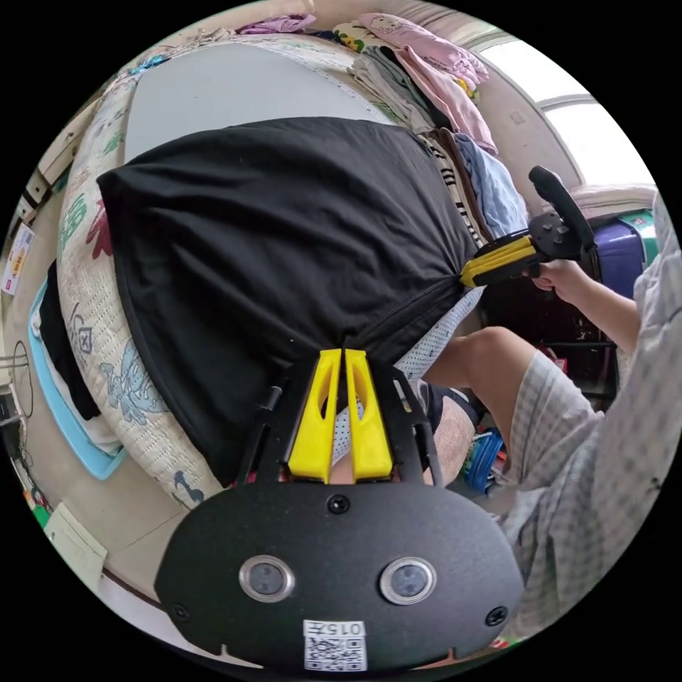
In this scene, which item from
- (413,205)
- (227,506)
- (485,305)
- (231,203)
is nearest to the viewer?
(227,506)

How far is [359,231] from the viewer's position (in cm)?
20.5

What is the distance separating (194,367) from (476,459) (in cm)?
103.4

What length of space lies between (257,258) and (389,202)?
18.8 cm

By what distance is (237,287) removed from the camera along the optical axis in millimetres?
153

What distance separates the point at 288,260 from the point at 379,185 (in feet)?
0.570

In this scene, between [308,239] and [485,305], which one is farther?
[485,305]

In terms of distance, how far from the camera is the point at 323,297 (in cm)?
18.9

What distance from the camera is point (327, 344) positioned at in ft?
0.638

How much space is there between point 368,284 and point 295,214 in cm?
10.7

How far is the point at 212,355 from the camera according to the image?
150mm

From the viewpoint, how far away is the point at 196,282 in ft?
0.461

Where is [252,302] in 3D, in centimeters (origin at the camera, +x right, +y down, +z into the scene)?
(-7.8, -3.8, 15.9)

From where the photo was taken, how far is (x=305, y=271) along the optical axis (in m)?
0.180

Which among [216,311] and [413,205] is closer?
[216,311]

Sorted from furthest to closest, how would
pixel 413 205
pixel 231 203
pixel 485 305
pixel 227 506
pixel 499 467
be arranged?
1. pixel 485 305
2. pixel 499 467
3. pixel 413 205
4. pixel 231 203
5. pixel 227 506

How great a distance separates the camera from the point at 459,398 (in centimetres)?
70.5

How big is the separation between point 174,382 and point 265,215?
17.6 cm

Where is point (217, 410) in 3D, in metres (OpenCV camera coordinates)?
(-0.113, 0.056, 0.152)

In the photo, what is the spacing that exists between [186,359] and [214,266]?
0.084 m

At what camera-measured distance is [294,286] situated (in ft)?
0.577

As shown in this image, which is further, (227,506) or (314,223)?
(314,223)

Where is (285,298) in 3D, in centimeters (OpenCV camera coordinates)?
(-5.3, -4.4, 17.3)
